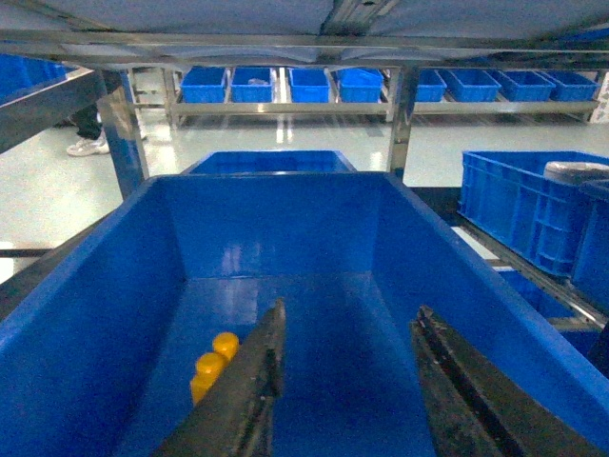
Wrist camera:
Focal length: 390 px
Prompt: The surface at <374, 287> is how far from the camera?
A) 113 centimetres B) 60 centimetres
Response: B)

Prompt: Between the surface at <495, 274> and the surface at <260, 387>, which is at greater depth?
A) the surface at <495, 274> B) the surface at <260, 387>
Response: A)

Prompt: Quick one: depth of the surface at <191, 318>?
A) 83 centimetres B) 127 centimetres C) 54 centimetres
Response: C)

Prompt: The surface at <498, 296> nearer to the lens than the surface at <92, 30>?
A) Yes B) No
Response: A)

